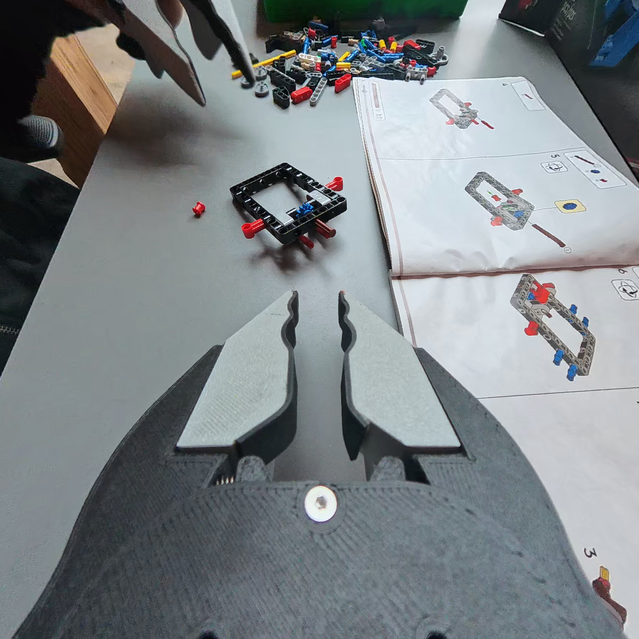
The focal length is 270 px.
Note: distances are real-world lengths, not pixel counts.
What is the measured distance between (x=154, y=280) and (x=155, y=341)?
0.048m

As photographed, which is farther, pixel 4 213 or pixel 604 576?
pixel 4 213

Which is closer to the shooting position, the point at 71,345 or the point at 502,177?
the point at 71,345

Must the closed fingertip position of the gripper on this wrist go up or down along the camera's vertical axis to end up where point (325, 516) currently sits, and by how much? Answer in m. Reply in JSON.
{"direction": "down", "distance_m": 0.052}

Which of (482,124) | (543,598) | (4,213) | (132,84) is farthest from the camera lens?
(132,84)

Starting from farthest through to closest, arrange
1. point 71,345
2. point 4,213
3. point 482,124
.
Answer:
1. point 482,124
2. point 4,213
3. point 71,345

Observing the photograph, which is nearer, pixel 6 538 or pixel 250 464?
pixel 250 464

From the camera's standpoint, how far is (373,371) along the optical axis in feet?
0.278

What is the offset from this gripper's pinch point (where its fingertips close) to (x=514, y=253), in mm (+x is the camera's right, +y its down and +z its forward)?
(137, -32, 36)

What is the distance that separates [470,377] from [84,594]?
0.172m

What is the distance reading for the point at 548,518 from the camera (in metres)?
0.052

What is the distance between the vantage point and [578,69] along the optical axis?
0.968 feet

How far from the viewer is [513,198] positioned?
21.5 centimetres

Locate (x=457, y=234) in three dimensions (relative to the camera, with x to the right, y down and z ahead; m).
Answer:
(0.102, -0.063, 0.199)

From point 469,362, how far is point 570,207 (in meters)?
0.155

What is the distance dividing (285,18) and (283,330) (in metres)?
0.480

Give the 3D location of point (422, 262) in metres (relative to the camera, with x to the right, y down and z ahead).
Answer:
(0.071, -0.039, 0.185)

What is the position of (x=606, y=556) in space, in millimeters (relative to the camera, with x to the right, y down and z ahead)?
(132, 109, 123)

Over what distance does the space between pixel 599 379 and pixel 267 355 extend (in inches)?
7.65

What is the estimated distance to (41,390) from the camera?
0.523ft

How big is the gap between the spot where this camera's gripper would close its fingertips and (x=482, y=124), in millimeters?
265

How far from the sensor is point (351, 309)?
0.117 meters

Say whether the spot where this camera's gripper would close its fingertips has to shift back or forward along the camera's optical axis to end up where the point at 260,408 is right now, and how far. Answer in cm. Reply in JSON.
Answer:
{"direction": "back", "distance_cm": 8.0}

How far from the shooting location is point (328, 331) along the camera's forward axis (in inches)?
6.89

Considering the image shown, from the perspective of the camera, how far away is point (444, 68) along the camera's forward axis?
31.2 cm

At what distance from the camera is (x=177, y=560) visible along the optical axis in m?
0.043

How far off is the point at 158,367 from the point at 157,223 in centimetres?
12.3
